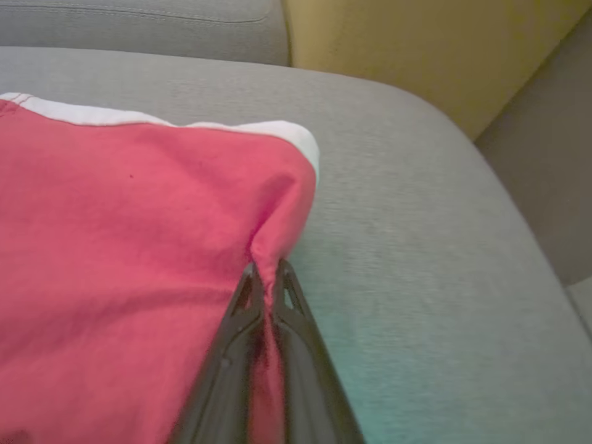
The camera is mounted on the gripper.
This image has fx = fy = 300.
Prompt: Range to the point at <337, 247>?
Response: Close to 18 centimeters.

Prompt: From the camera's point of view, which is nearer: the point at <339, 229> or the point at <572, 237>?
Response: The point at <339, 229> is closer to the camera.

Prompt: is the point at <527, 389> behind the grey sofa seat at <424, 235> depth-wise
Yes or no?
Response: no

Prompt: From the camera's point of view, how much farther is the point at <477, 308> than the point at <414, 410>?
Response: 5 centimeters more distance.

